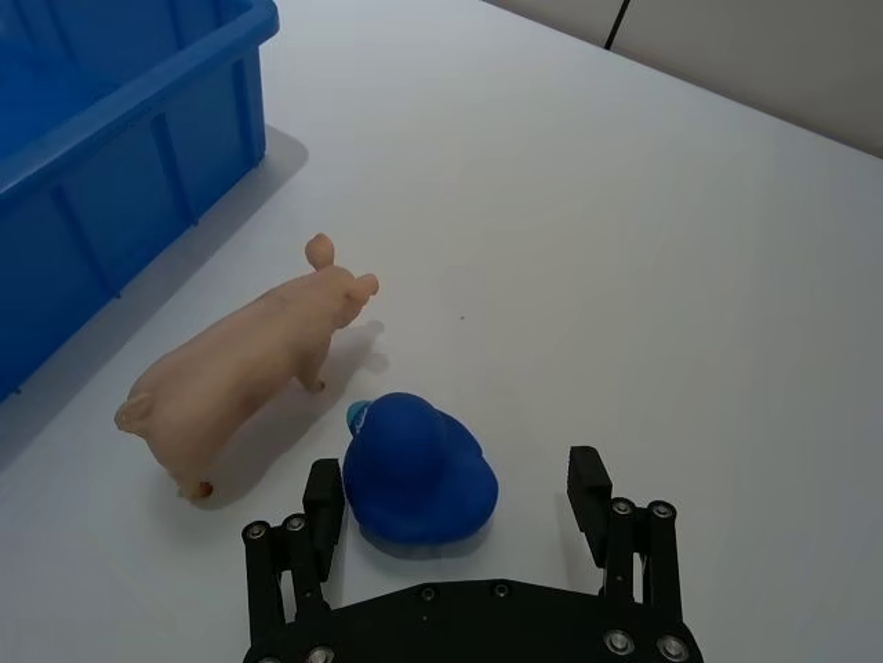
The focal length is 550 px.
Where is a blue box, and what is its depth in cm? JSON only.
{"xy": [126, 181], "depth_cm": 19.2}
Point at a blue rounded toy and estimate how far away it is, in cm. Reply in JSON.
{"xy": [414, 470], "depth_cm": 15.7}
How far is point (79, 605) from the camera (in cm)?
15.5
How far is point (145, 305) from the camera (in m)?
0.216
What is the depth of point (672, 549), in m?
0.140
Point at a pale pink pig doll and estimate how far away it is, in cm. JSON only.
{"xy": [249, 381], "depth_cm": 15.9}
